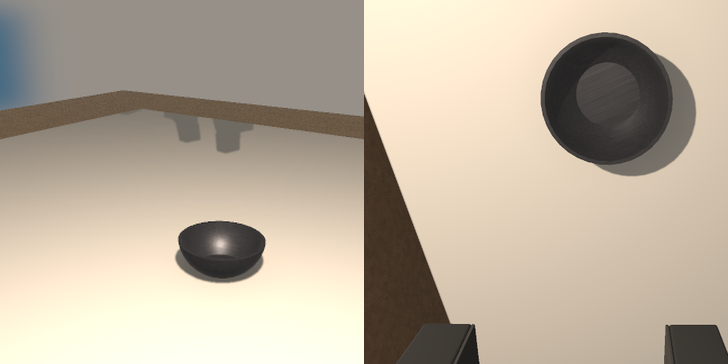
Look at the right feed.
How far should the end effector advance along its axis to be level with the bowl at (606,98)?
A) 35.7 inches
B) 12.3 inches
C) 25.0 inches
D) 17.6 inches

B

